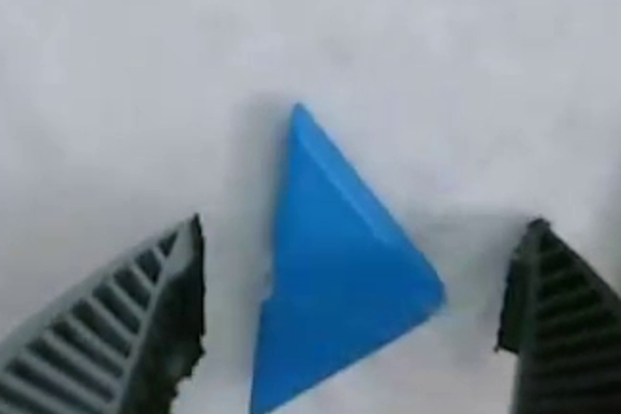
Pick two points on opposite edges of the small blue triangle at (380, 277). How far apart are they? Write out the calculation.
Actual size ~ 2.2 cm
Endpoints: (274, 262), (441, 286)
Size in pixels = sqrt((441 - 274)**2 + (286 - 262)**2) = 169 px
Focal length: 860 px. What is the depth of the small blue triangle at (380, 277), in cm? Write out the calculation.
Depth = focal length * actual size / size in pixels = 860 * 2.2 / 169 = 11.2 cm
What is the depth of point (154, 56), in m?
0.116
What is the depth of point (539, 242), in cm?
11.2
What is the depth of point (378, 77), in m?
0.114
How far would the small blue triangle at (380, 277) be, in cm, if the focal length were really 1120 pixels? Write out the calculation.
Depth = focal length * actual size / size in pixels = 1120 * 2.2 / 169 = 14.6 cm
